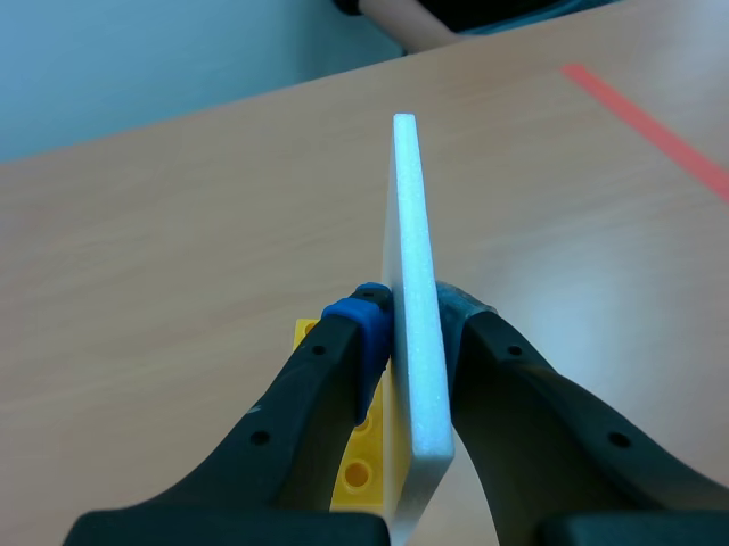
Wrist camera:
[request] Estimate the distance between the camera and the surface at 111,504.
[reply] 0.211 meters
[request] Tell me the distance between the surface at 450,71 and the surface at 243,405.
[reply] 0.352 meters
[request] So how far away from us is the surface at 488,150 in this picture?
[reply] 0.337 meters
[request] What's the camera's distance to the surface at 131,77?
[reply] 0.693 meters
[request] What's the depth of the surface at 243,405 in this frame?
[reply] 0.234 meters
[request] Give me the direct distance from the surface at 131,77 to the surface at 488,150.
[reply] 0.623 meters
